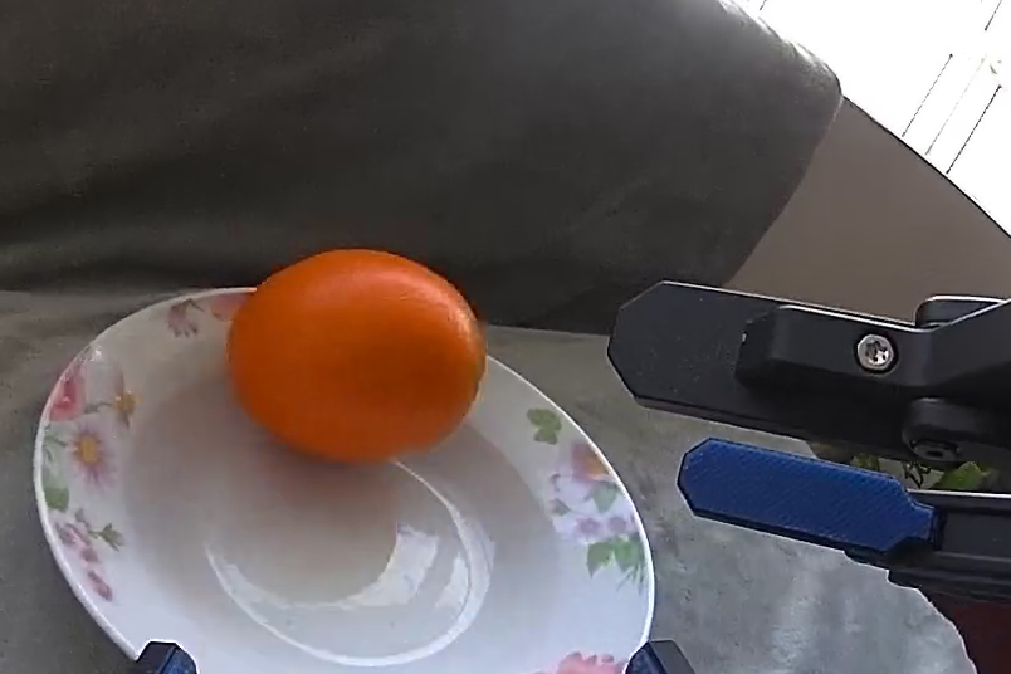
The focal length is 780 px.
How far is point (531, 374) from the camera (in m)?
0.345
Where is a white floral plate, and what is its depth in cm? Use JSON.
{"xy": [452, 606], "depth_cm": 22.9}
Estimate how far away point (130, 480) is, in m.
0.199
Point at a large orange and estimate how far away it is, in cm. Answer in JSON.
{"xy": [353, 357], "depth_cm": 20.7}
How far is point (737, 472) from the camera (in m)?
0.117
